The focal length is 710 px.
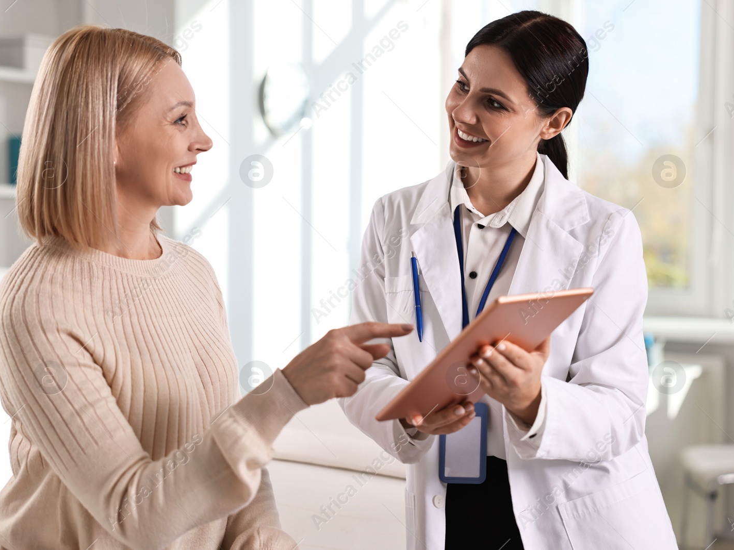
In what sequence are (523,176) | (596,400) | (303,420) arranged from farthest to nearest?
1. (303,420)
2. (523,176)
3. (596,400)

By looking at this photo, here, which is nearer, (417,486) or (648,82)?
(417,486)

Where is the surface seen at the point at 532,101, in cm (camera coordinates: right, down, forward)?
(33, -34, 140)

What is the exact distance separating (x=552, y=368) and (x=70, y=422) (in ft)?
2.80

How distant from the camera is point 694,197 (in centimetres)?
344

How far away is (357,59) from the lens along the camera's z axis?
382cm

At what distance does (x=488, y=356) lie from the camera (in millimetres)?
1049

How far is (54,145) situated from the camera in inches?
40.2

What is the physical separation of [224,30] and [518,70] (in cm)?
214

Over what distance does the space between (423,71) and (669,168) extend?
143 centimetres

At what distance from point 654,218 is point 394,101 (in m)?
1.51

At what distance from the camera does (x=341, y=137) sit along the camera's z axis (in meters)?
3.80

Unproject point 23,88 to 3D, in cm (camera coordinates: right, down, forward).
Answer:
(-150, -81, 307)

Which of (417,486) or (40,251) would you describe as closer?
(40,251)

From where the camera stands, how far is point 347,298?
401cm

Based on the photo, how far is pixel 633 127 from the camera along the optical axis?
11.6 feet

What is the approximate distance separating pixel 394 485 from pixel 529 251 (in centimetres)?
98

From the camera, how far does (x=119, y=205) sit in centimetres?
111

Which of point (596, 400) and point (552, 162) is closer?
point (596, 400)

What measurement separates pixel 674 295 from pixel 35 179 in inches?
127

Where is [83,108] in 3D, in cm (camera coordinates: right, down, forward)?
(-41, -24, 102)

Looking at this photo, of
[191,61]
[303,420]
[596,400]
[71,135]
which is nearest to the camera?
[71,135]

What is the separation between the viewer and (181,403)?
1086 mm
